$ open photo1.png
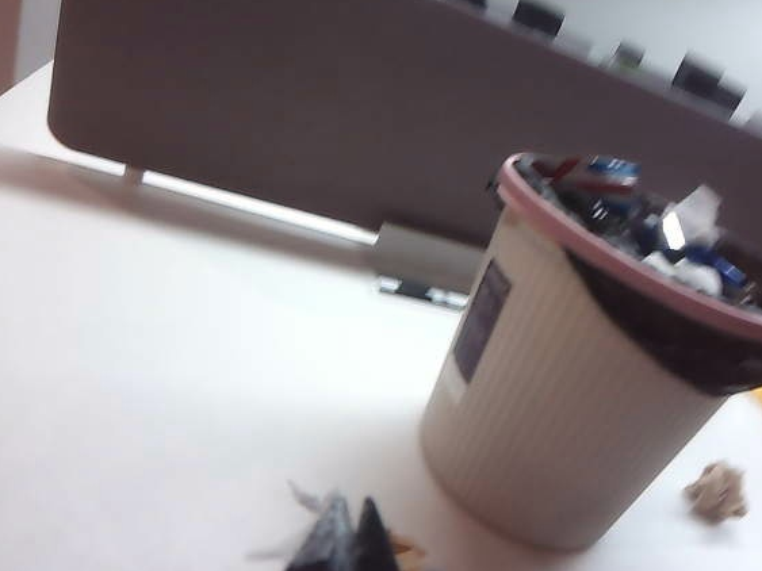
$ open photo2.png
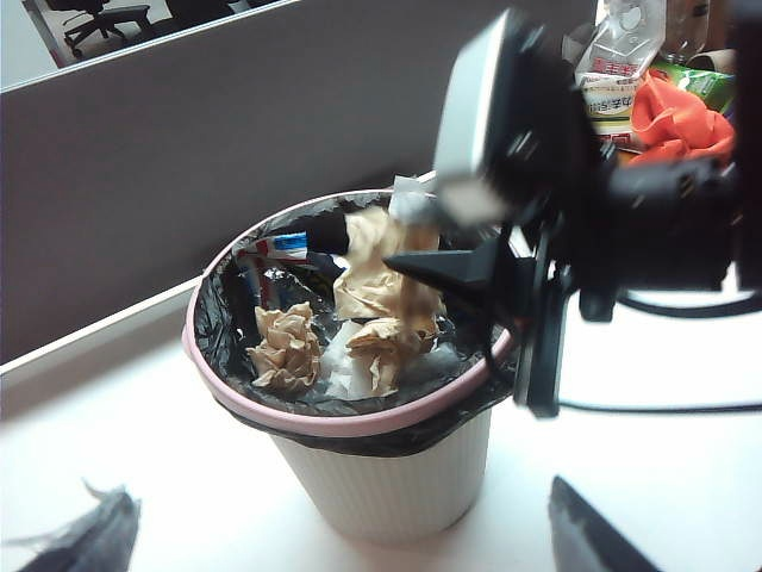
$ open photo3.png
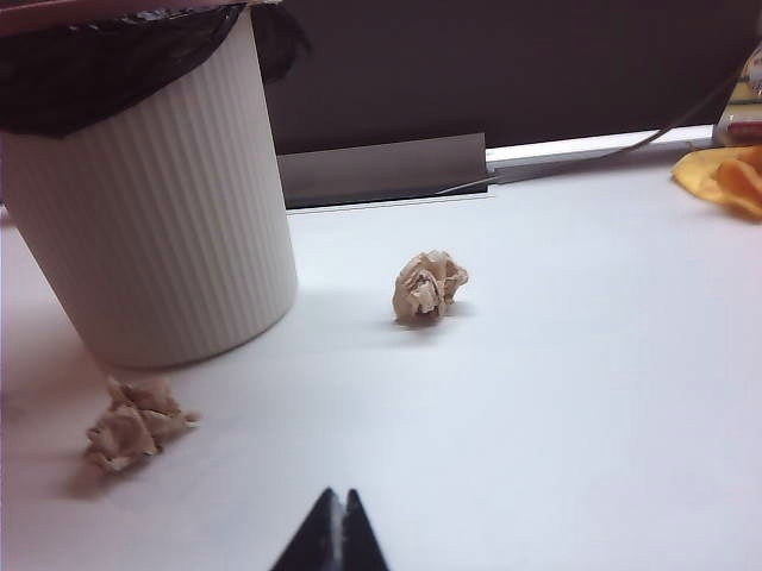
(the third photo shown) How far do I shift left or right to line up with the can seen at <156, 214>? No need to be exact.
Left: 15 centimetres
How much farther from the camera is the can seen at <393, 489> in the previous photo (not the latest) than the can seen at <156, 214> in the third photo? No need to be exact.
6 centimetres
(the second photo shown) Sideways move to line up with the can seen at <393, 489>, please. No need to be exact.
Right: 1 centimetre
